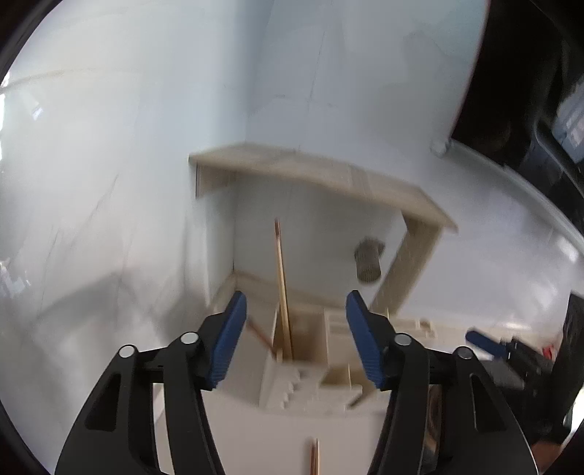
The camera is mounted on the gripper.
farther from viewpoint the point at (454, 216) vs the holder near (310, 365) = The point at (454, 216)
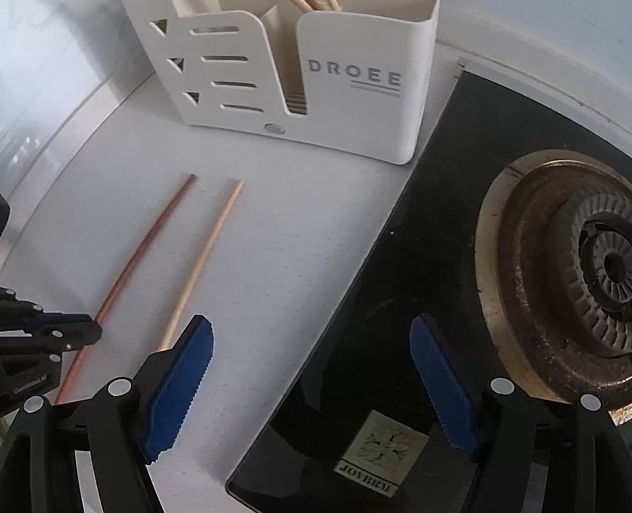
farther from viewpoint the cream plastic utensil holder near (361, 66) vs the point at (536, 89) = The point at (536, 89)
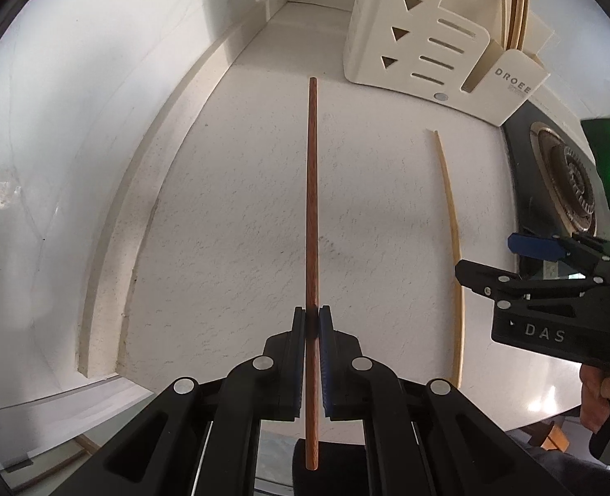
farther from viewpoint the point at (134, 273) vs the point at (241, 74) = The point at (241, 74)
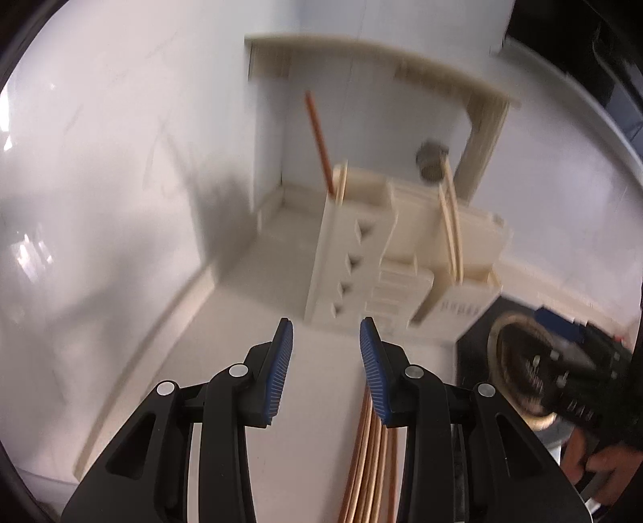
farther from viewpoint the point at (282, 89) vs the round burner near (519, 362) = The point at (282, 89)
